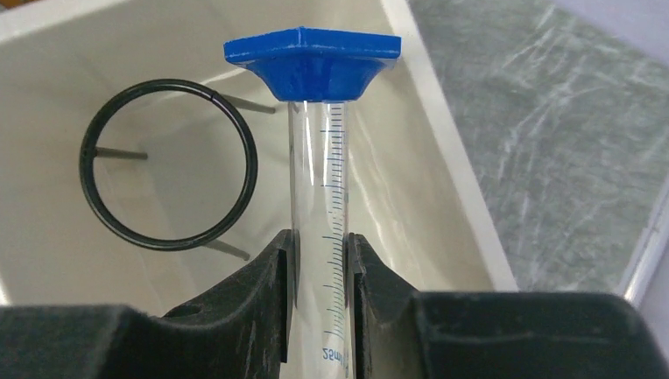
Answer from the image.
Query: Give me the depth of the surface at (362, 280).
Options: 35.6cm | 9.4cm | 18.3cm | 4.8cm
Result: 9.4cm
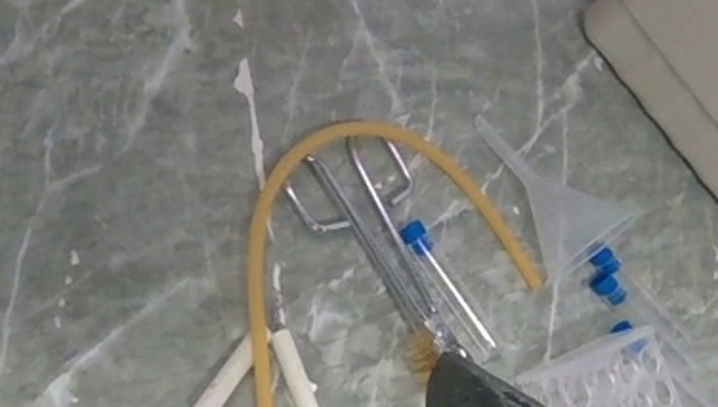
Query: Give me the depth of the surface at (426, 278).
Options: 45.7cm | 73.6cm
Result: 45.7cm
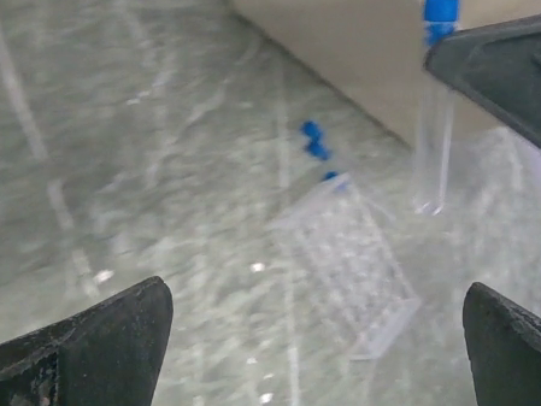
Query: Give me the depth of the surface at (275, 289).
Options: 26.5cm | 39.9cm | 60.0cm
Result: 39.9cm
